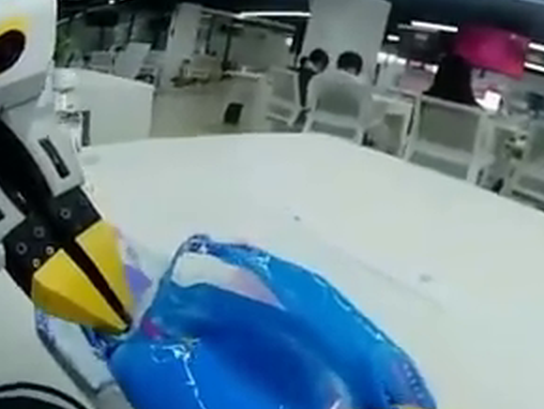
The spot at pixel (196, 233) or the spot at pixel (475, 209): which one is farther away from the camera? Tell me briefly.
the spot at pixel (475, 209)

Need depth of the spot at pixel (201, 282) from the camera. Use centimeters. Tell me briefly.
The depth is 15.0 cm.

How much further from the camera does the spot at pixel (96, 0) appear to be than the spot at pixel (541, 269), in centimeters? Tell me briefly.
Just about 411.8 cm.

